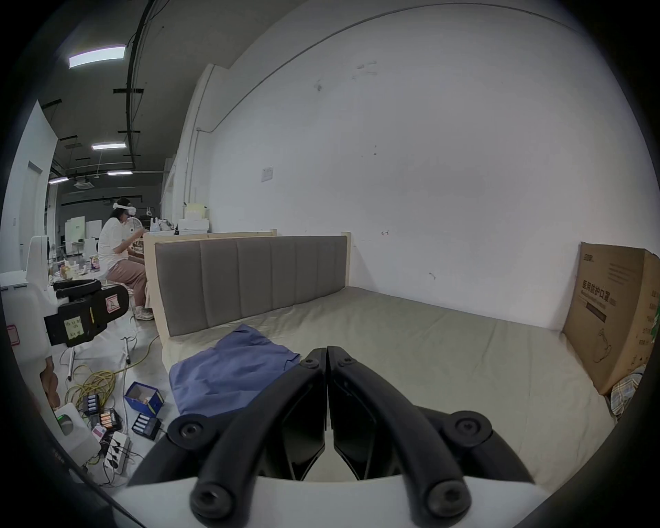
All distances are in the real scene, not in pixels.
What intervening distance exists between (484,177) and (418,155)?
16.52 inches

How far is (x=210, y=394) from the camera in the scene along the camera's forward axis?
334 mm

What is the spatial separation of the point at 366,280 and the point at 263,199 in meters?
1.494

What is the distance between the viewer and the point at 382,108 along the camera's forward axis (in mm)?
1063

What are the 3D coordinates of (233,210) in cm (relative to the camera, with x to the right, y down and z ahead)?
(-143.3, -79.8, 259.3)

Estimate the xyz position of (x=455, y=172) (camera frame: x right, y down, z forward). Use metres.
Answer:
(0.705, -0.520, 0.872)

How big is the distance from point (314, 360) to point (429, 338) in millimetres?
753

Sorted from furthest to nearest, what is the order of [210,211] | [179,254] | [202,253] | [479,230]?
[210,211] > [479,230] > [202,253] > [179,254]

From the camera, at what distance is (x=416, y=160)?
1.006m

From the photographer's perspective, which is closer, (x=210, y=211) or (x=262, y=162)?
(x=262, y=162)

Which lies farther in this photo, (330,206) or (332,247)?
(330,206)

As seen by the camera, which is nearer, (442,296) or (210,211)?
(442,296)

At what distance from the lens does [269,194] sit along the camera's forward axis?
1.962 m

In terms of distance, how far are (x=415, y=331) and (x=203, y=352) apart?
79.0 cm

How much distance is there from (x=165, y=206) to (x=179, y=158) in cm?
161.5

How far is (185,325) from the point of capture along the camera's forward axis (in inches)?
23.17

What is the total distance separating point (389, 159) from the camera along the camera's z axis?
1.115 m

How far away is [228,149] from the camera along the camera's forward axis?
2688mm

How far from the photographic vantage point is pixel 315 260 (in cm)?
110.3

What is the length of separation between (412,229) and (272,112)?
7.169 ft

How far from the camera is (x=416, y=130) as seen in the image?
0.961 metres

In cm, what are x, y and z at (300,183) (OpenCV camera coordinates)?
(-26.3, -72.8, 164.6)

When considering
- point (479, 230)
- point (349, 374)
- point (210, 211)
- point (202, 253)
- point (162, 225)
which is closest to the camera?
point (349, 374)
